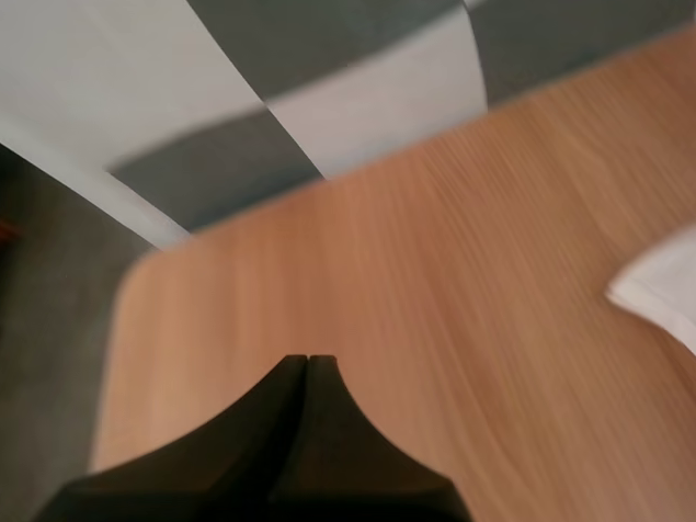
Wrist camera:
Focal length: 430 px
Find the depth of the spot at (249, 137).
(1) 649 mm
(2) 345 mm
2
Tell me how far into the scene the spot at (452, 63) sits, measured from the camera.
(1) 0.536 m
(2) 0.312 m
2
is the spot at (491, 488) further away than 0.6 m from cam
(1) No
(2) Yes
1
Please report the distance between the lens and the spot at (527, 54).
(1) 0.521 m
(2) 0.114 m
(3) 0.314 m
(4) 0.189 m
3
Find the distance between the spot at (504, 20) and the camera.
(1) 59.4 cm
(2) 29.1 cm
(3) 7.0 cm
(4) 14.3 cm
2
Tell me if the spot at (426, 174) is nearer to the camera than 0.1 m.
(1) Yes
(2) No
2
